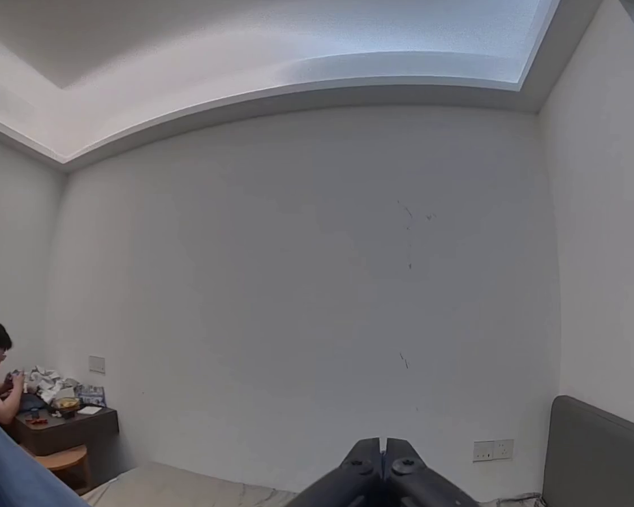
Of point [439, 330] and point [144, 139], which lies nearer to the camera?
The nearer one is point [439, 330].

Would you say point [236, 81] is behind point [409, 111], depth-wise, from the camera's view?
Yes.

What depth would a depth sensor at the camera report for point [584, 52] (metres)?
0.77 m, roughly.

What depth would a depth sensor at the camera report for point [231, 78] (metres)?
Close to 1.71 m.

Camera-to-point [405, 196] range (metres)?
Around 1.36 m.

